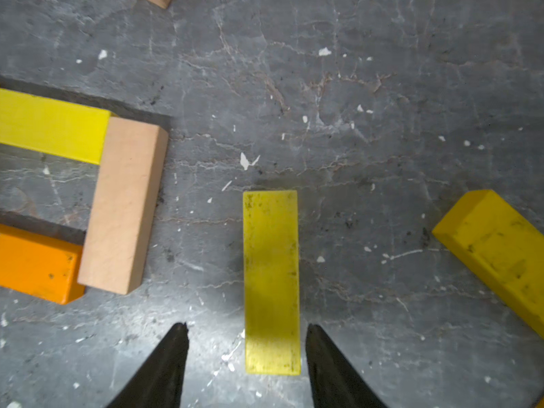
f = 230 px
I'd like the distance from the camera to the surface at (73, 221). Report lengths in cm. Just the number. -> 13.2
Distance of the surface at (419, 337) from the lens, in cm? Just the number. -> 13.7
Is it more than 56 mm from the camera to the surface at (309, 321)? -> Yes
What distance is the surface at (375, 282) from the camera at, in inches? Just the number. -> 5.4
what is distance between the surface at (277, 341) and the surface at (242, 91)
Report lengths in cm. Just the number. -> 13.3
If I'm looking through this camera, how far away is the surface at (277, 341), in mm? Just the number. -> 120
